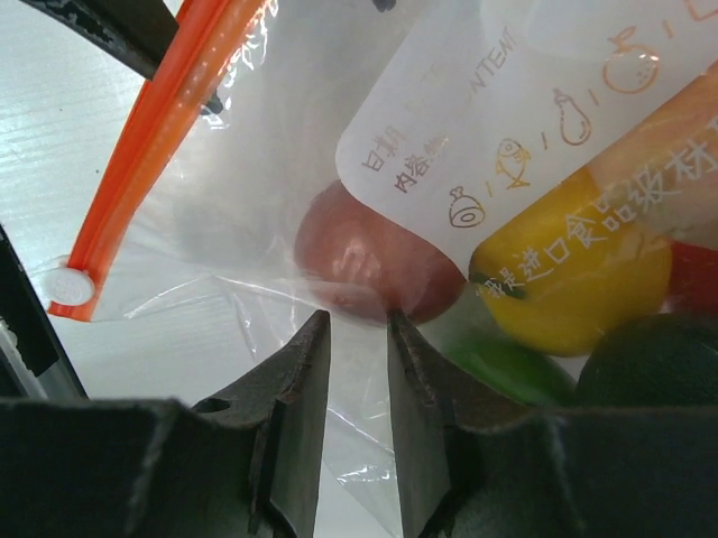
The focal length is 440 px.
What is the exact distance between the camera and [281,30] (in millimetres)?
171

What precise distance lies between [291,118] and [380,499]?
0.700ft

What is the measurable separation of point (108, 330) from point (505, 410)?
0.212 m

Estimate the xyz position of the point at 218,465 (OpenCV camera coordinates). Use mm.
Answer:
(-13, 18, 39)

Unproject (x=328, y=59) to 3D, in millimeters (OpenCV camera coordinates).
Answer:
(-14, -84, 174)

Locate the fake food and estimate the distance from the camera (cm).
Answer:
(572, 280), 12.5 cm

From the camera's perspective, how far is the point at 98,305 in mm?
214

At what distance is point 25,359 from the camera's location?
226 millimetres

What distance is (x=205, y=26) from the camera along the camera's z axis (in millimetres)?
90

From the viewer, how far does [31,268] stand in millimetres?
208

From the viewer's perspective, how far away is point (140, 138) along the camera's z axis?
10.7cm

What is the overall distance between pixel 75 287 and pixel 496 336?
0.152 metres

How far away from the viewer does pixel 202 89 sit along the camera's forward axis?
9.9cm

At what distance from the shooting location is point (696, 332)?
0.375 ft

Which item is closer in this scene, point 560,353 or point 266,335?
point 560,353

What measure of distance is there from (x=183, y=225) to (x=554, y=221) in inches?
6.18

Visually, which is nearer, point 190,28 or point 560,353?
point 190,28

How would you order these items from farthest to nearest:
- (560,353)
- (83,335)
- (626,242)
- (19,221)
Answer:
(83,335) > (19,221) > (560,353) > (626,242)
